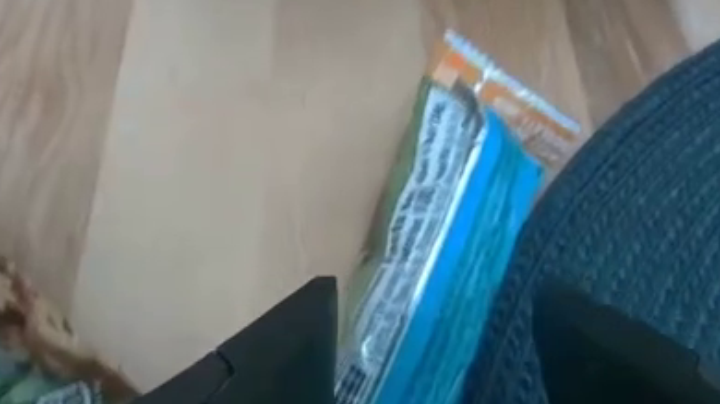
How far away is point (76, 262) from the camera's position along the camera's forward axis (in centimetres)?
14.9

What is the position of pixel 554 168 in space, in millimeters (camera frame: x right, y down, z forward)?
(51, -9, 156)

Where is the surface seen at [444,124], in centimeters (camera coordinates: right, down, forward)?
(2.0, -1.9, 14.3)

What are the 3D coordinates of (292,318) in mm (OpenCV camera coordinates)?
(-10, 17, 87)

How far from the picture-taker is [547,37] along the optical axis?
0.581 ft

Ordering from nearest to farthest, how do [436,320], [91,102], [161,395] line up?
[161,395] → [436,320] → [91,102]

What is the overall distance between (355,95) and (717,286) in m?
0.104

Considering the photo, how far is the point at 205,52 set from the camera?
17.8 centimetres

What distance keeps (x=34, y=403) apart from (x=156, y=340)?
0.029m

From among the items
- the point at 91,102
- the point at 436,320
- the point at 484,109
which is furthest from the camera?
the point at 91,102

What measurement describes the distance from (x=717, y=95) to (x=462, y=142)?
0.084 m

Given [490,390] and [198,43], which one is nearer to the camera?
[490,390]

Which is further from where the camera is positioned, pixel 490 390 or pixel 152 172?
pixel 152 172

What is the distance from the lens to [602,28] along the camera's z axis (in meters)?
0.178

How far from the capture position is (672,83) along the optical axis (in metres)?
0.168

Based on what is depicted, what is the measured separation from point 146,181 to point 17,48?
0.214 ft

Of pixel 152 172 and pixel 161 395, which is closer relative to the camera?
pixel 161 395

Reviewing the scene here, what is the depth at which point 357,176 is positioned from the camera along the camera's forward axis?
0.516 feet

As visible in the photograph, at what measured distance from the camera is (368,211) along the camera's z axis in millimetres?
153

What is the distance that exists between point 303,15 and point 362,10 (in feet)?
0.060

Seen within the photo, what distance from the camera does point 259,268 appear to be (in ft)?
0.481

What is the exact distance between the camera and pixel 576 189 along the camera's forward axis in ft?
0.501
